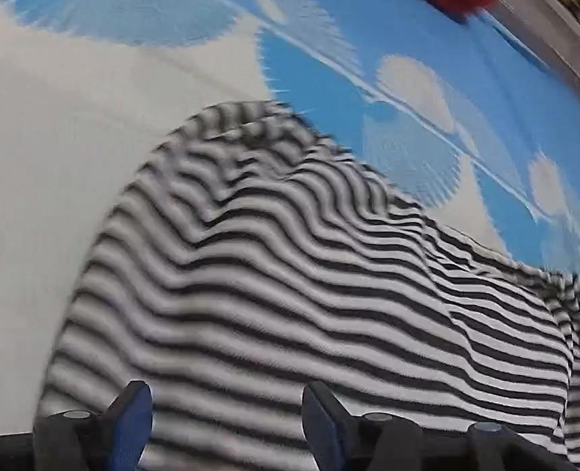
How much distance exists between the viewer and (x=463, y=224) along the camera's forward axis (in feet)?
1.596

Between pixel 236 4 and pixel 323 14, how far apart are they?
0.138 m

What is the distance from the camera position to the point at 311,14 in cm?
53.7

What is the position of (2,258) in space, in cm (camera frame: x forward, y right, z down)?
(22.2, -14.2, 1.0)

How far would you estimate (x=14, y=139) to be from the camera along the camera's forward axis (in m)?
0.255

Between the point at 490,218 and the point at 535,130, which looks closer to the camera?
the point at 490,218

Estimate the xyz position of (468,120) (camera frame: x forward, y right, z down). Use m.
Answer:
(0.644, 0.243, -0.156)

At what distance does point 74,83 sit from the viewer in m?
0.299

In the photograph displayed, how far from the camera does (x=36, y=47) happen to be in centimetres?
29.5

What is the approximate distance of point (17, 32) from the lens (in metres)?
0.292

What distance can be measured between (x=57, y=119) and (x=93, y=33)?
0.095 metres

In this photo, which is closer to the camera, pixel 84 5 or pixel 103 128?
pixel 103 128

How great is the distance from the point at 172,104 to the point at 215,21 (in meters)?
0.130

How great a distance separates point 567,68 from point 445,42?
3.006ft

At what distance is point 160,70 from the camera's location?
0.350 metres

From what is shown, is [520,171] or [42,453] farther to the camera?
[520,171]

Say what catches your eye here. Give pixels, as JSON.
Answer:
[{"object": "black-and-white striped garment", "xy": [310, 280]}]

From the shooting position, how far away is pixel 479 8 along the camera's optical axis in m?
0.868
